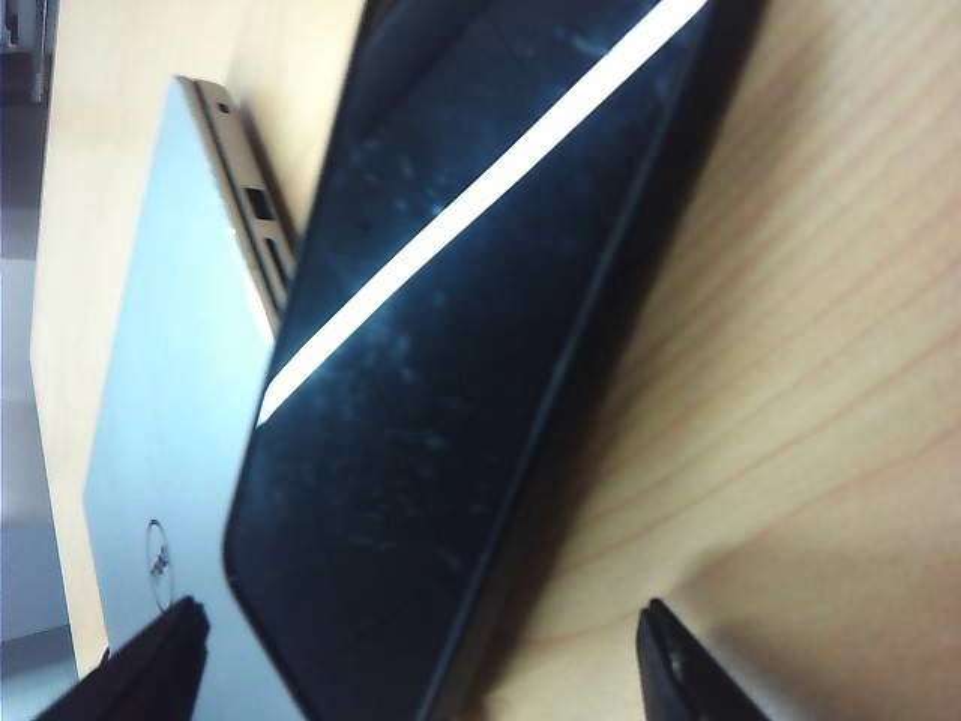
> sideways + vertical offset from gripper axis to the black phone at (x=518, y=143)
Pointing the fingers straight at the black phone at (x=518, y=143) calls for a shift of 1.3 centimeters right and 5.4 centimeters up.
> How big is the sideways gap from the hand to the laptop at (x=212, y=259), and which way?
The off-center distance of the laptop at (x=212, y=259) from the gripper centerline is 7.9 centimeters left.
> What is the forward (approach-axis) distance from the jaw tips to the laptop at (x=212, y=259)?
To be level with the laptop at (x=212, y=259), the gripper must still advance 13.1 centimeters.
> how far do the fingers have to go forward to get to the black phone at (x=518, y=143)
The forward offset of the black phone at (x=518, y=143) from the gripper's fingertips along the gripper's pointing direction is 4.9 centimeters.
